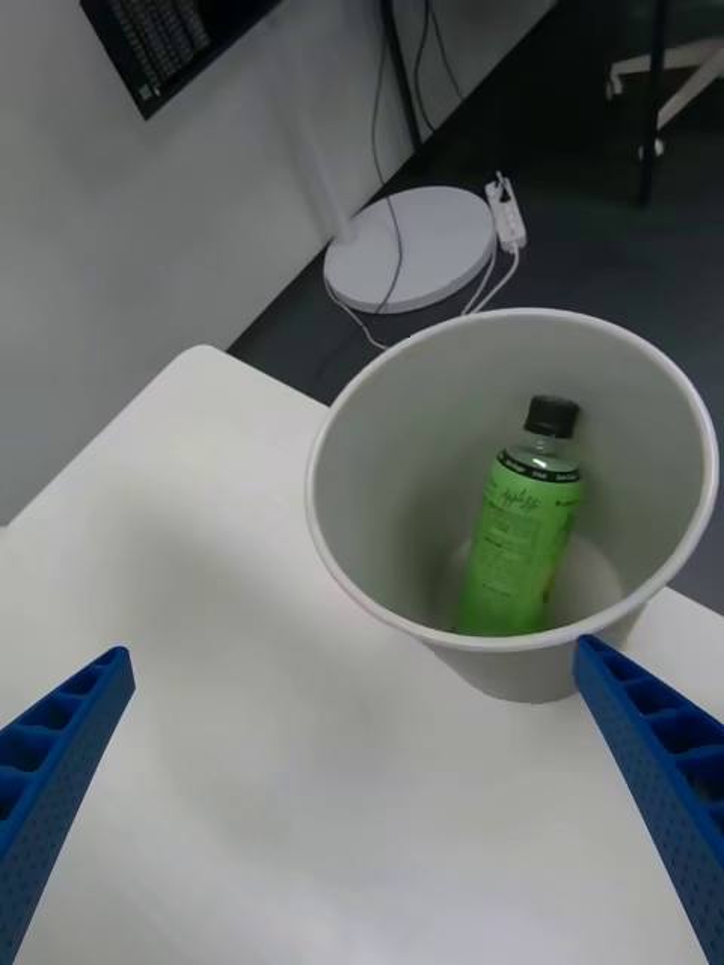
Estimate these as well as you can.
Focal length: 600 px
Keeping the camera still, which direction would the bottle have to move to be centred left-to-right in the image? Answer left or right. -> Left
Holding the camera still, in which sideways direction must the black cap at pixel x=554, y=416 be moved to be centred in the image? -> Left
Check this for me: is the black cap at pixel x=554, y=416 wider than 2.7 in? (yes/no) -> No
